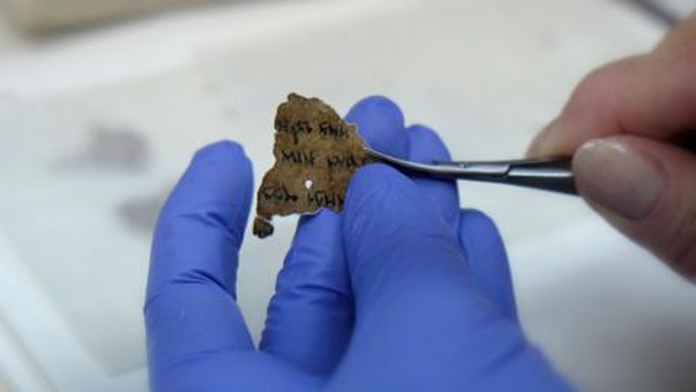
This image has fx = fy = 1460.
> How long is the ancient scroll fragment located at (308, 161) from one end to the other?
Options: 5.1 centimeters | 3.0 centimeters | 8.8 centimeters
3.0 centimeters
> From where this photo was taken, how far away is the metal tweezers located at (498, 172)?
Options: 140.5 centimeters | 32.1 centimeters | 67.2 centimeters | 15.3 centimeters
32.1 centimeters
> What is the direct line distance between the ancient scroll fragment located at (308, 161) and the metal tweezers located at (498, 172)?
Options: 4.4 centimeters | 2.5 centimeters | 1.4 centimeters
4.4 centimeters
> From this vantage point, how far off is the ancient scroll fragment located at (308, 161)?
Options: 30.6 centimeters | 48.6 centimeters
30.6 centimeters
